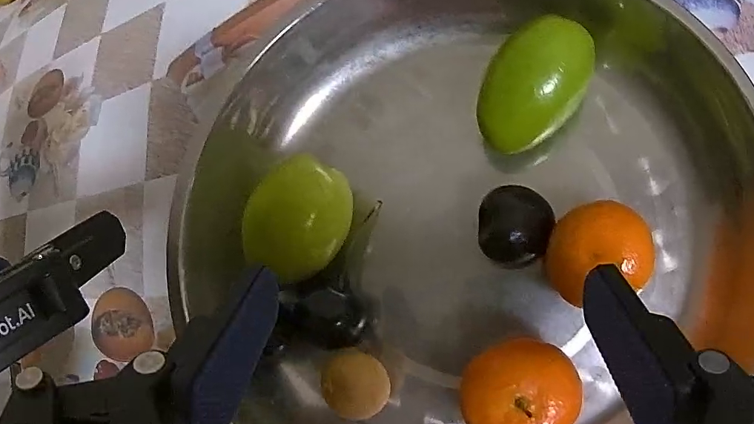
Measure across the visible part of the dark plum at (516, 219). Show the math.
Actual size ≈ 2.8 cm
Edges: (516, 184), (516, 267)
Apparent size = 267 - 184 = 83 px
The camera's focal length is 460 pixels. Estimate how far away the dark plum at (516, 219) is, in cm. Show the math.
Distance from the camera = focal length · actual size / apparent size = 460 · 2.8 / 83 = 15.5 cm
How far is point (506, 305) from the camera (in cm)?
15.9
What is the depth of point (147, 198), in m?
0.204
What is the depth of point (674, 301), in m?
0.146
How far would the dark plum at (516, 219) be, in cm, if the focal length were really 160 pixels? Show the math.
Distance from the camera = focal length · actual size / apparent size = 160 · 2.8 / 83 = 5.4 cm
